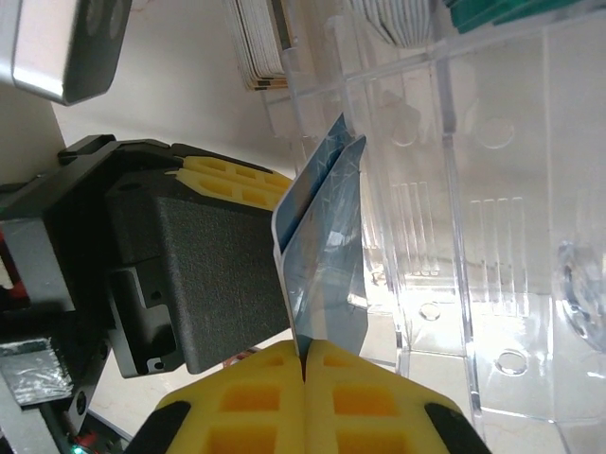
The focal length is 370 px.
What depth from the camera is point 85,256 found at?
0.291 feet

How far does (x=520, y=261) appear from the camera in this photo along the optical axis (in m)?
0.15

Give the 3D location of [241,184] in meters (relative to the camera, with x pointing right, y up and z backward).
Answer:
(-0.018, 0.013, -0.113)

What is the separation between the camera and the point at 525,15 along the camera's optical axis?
0.12m

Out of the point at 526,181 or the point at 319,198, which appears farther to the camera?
the point at 526,181

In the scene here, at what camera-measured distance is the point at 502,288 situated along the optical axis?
160 mm

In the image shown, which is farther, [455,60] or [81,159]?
[455,60]

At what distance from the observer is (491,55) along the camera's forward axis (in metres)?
0.13

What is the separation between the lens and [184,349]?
0.362ft

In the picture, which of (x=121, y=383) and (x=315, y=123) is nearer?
(x=315, y=123)

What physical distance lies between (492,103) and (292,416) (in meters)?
0.13

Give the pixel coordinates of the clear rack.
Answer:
(492, 208)

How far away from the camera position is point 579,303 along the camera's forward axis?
149mm

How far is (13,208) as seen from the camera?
0.07 m

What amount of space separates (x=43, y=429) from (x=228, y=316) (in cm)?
5.0

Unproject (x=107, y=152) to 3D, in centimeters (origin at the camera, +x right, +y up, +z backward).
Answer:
(-5.7, 2.2, -10.9)

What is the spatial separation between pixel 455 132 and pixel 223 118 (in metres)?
0.11

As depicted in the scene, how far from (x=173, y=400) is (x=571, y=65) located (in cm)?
15.0
